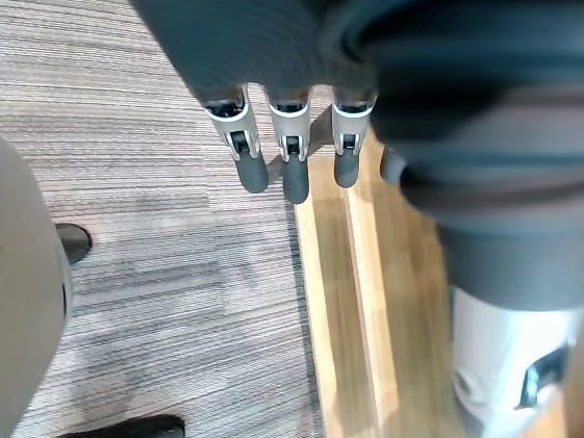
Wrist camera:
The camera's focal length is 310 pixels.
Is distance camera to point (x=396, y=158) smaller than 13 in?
yes
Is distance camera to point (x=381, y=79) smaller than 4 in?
yes
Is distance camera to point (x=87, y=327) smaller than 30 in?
yes
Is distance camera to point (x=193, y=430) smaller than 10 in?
no
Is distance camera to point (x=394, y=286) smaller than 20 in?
yes
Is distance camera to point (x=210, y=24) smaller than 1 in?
no
